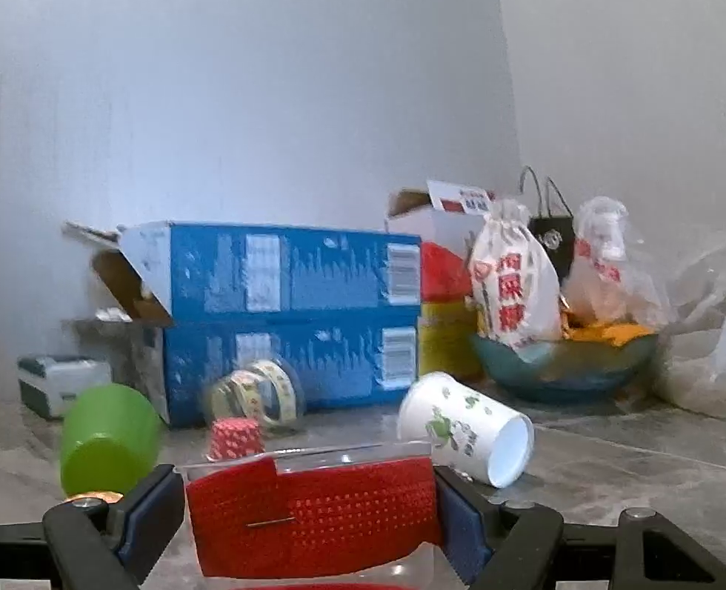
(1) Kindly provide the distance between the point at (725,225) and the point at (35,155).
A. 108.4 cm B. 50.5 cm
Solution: A.
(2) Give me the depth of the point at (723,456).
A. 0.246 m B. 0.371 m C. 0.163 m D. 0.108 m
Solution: B.
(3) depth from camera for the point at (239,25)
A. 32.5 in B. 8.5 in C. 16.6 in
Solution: A.
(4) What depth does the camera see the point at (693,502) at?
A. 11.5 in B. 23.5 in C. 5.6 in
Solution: A.
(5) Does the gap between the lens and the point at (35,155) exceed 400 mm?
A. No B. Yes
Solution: B.
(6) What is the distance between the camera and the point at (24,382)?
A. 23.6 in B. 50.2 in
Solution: A.
